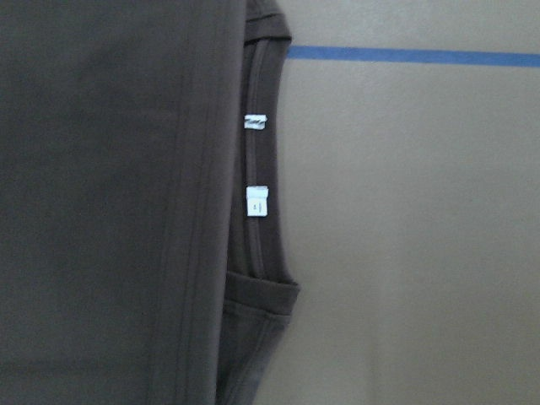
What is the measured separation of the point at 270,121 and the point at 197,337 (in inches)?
5.66

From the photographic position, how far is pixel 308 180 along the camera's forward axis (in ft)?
0.840

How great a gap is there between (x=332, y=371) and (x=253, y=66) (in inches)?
8.06

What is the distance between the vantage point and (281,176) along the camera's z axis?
25.6 centimetres

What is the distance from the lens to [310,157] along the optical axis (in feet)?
0.849

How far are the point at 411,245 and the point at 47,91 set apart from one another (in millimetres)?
261

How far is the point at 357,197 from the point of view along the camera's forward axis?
0.836 ft

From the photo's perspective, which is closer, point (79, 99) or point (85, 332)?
point (85, 332)

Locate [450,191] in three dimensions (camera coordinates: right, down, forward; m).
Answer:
(0.118, -0.007, 0.256)

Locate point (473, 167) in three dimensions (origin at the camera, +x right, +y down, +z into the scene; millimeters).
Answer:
(135, -22, 259)

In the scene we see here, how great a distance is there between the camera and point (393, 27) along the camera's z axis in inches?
10.84

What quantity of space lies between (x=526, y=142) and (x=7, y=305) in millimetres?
350

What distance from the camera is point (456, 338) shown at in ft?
0.790

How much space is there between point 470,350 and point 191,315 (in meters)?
0.172

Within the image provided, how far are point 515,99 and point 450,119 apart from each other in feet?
0.159

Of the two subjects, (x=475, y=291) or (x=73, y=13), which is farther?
(x=73, y=13)

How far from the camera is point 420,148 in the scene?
261 mm

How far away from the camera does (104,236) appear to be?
0.245m

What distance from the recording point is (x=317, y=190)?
25.5cm

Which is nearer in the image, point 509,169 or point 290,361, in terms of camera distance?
point 290,361

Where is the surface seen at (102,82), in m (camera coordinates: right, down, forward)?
(-0.114, -0.080, 0.263)
